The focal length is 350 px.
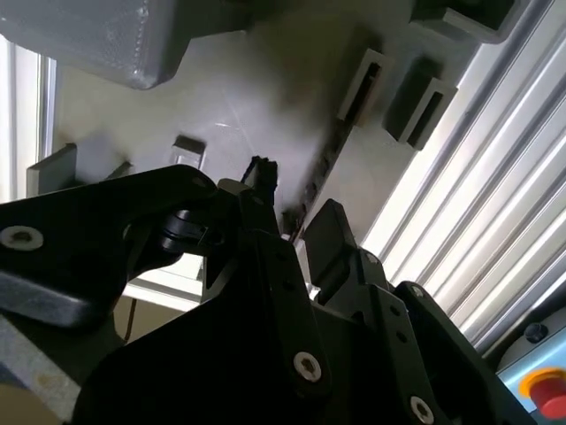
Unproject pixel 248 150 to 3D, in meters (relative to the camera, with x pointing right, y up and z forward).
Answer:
(-0.020, 0.036, 0.208)

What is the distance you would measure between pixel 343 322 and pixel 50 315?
6.2cm

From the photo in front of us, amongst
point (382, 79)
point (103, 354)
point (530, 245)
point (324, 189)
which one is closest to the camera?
point (103, 354)

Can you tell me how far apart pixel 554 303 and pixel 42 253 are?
13.68 inches

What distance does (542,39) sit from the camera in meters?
0.186

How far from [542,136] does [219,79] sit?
0.645 feet

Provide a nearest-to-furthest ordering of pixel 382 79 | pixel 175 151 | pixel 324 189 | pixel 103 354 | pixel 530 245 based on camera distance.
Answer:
pixel 103 354
pixel 382 79
pixel 175 151
pixel 324 189
pixel 530 245

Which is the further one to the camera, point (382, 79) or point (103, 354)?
point (382, 79)

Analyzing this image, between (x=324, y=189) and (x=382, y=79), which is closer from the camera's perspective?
(x=382, y=79)

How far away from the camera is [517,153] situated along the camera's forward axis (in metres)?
0.218

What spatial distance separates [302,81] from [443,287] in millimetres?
193

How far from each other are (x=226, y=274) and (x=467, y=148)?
7.37 inches

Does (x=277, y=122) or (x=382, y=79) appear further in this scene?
(x=277, y=122)

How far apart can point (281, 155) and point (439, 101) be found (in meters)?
0.089

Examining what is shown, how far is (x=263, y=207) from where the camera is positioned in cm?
11.3

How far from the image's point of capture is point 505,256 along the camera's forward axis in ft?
0.843

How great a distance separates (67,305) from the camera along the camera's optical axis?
0.197 ft

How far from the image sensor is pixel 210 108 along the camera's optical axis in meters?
0.196

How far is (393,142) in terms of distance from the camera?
0.207 metres

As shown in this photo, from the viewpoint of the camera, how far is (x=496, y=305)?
28.1 cm

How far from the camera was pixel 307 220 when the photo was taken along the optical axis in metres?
0.221

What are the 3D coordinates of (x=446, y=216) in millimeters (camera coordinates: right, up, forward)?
(113, -3, 241)

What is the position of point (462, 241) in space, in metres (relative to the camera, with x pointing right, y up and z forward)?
(0.130, -0.021, 0.251)
